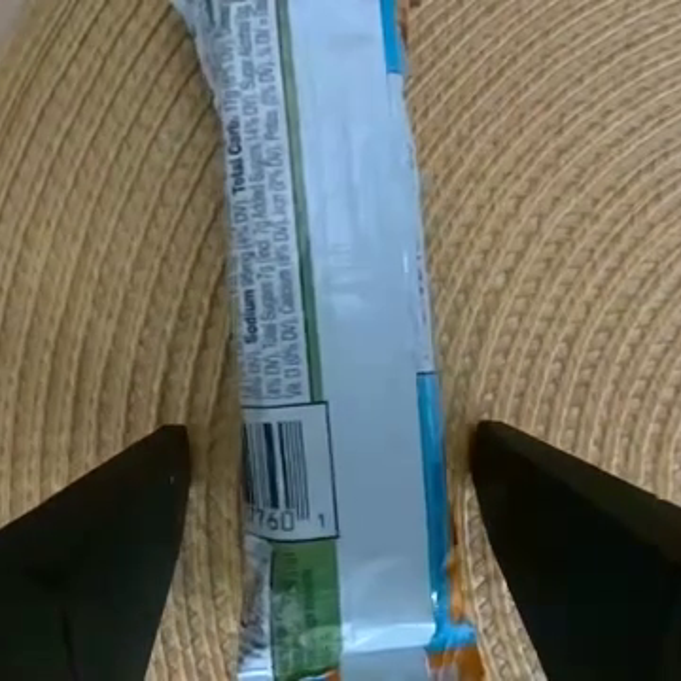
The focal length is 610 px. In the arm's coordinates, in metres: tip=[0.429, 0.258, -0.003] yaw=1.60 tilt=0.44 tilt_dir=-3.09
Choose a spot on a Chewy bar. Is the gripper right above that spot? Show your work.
Chewy bar: at (347, 517)
Spot straight below the gripper: (329, 446)
Error right in the image ~ 0.000 m
Error up in the image ~ -0.008 m
Image right, in the arm's axes = (cos(yaw), sin(yaw)) = (cos(1.60), sin(1.60)) = (-0.029, 1.000)
Image up, in the arm's axes = (-sin(yaw), cos(yaw)) = (-1.000, -0.029)
Move = error right * image right + error up * image up = 0.000 * (-0.029, 1.000) + (-0.008) * (-1.000, -0.029) = (0.008, 0.000) m
Target = tip + move = (0.429, 0.258) + (0.008, 0.000) = (0.437, 0.258) m
Length of the move = sqrt(0.008**2 + 0.000**2) = 0.008 m
Lined up (within 0.02 m)? 0.008 < 0.02, so yes
